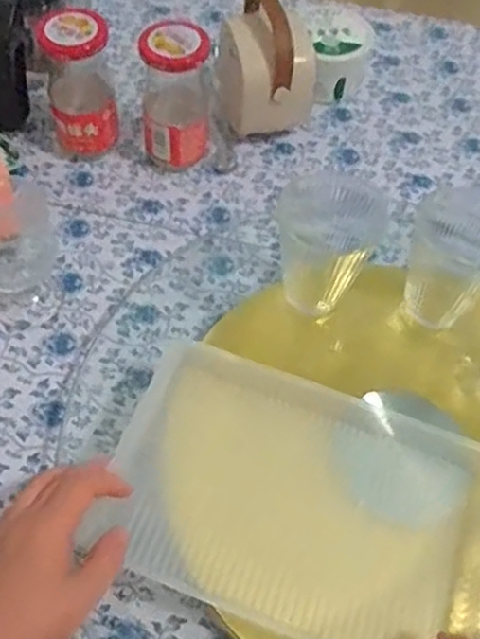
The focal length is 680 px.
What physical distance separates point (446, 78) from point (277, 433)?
1.608 ft

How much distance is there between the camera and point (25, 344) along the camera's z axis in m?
0.537

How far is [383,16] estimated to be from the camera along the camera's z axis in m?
0.818

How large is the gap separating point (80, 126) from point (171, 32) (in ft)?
0.381

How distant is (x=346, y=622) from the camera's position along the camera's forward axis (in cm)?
40.9

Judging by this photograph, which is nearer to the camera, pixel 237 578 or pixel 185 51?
pixel 237 578

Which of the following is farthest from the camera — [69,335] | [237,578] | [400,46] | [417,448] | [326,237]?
[400,46]

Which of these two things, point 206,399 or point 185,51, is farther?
point 185,51

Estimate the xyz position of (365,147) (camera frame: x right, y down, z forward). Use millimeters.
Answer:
(126, -172, 691)

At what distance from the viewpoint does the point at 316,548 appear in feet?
1.428

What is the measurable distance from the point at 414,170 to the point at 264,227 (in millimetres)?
168

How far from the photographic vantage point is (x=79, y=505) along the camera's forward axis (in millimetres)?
371

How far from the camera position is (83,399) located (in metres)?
0.512

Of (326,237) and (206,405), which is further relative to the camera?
(326,237)

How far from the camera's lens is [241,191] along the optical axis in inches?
25.32

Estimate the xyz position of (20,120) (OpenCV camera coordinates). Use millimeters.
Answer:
(-209, -189, 646)

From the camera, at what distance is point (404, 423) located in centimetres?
47.3

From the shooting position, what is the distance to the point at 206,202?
0.633 m

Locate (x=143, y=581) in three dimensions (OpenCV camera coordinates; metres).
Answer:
(-0.064, 0.173, 0.445)

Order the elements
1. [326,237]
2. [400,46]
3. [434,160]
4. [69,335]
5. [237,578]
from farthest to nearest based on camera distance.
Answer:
[400,46]
[434,160]
[326,237]
[69,335]
[237,578]

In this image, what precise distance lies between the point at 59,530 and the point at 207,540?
10.9cm

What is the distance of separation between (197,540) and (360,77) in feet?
1.771

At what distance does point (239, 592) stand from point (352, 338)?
9.38 inches
